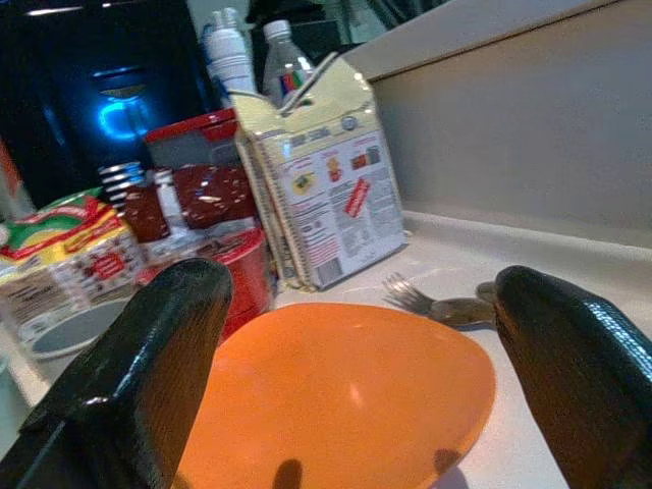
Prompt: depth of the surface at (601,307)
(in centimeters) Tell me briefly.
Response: I'd estimate 7.0 cm.

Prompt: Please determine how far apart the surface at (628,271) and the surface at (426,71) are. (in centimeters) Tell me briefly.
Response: They're about 26.1 cm apart.

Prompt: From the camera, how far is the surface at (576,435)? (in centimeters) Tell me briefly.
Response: 6.9 cm or so.

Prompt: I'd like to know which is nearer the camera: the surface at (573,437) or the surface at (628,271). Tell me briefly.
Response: The surface at (573,437) is nearer.

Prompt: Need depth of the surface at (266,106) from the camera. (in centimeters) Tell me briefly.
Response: 45.8 cm, roughly.

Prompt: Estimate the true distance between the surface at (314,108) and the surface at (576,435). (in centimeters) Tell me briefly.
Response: About 45.0 cm apart.

